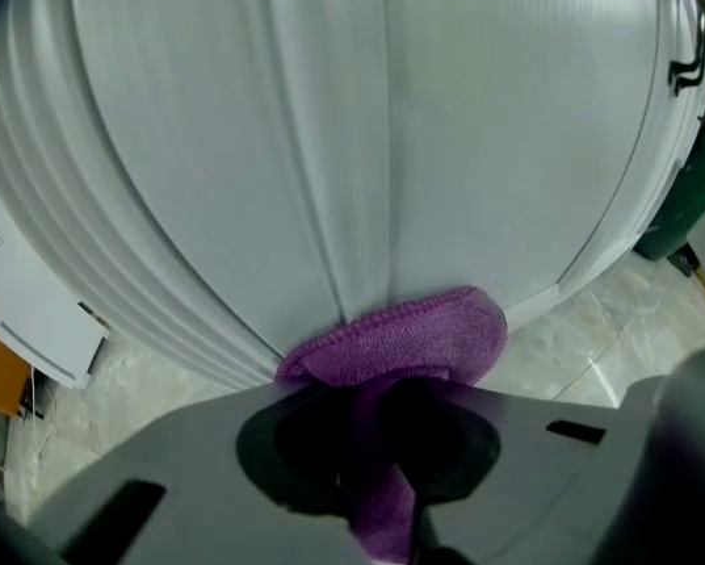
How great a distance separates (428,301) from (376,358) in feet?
0.125

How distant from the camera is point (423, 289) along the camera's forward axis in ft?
0.316

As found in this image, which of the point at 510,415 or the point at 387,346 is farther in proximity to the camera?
the point at 387,346

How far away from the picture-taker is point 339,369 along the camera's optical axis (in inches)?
3.62

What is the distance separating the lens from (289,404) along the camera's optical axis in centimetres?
6.7

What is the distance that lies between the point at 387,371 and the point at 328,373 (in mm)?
29

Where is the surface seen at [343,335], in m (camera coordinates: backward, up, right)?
(-0.090, -0.025, -0.004)

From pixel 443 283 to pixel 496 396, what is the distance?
58 millimetres

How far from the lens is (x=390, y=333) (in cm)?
9.1

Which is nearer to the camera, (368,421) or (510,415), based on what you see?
(510,415)

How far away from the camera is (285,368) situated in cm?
9.5

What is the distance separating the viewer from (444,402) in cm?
6.4

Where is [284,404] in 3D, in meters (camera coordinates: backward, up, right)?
(-0.066, -0.045, -0.025)

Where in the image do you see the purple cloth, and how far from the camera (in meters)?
[395,338], 0.091 meters

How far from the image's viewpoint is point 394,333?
0.299 ft

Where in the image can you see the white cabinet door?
(334, 107)

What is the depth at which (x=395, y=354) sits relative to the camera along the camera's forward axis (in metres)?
0.091
